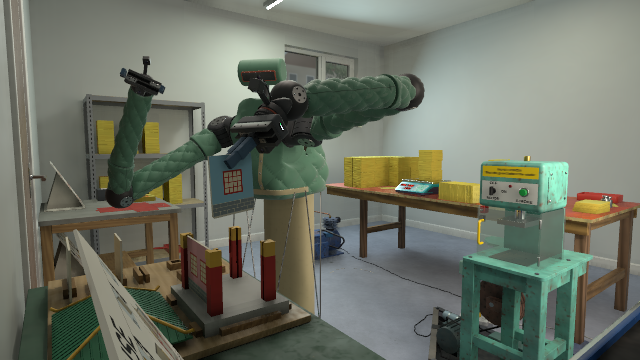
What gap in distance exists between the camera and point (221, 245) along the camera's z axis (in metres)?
4.304

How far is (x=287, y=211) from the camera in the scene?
1.857m

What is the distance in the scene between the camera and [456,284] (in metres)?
3.103

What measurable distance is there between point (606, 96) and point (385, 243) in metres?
2.636

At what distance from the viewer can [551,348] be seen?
1648mm

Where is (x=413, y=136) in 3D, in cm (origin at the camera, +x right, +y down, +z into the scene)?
(134.0, -62.4, 528.7)

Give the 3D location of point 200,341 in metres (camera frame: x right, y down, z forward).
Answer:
(-0.203, 0.275, 0.628)

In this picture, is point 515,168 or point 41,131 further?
point 41,131

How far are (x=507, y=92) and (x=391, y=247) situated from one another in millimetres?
2198

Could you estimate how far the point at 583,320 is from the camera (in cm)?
211.2

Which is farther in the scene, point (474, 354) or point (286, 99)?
point (474, 354)

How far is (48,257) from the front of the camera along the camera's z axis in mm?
1785

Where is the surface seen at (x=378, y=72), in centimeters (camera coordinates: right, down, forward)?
(89.1, -163.8, 562.0)

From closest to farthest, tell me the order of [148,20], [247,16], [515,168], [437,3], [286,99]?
[286,99] → [515,168] → [148,20] → [437,3] → [247,16]

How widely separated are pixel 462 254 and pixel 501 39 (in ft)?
8.114

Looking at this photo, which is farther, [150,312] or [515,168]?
[515,168]

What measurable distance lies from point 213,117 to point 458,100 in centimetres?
302.0

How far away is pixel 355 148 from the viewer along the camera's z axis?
5449mm

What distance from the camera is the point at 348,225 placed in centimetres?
545.1

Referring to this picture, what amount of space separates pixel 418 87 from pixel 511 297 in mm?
1277

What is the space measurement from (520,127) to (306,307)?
3.407m

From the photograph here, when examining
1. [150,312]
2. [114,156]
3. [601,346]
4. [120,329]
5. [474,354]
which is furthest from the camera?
[474,354]

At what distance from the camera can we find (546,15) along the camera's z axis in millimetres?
3817
